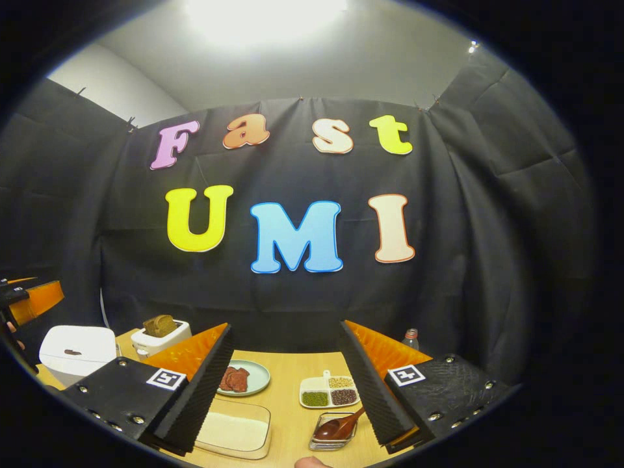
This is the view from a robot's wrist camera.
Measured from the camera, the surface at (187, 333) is 50.3 centimetres away.
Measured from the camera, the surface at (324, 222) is 77.2 centimetres away.
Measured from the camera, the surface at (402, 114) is 98.2 centimetres away.
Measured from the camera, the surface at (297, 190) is 80.2 centimetres away.
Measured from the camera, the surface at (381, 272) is 73.5 centimetres away.
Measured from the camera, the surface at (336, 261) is 73.9 centimetres away.
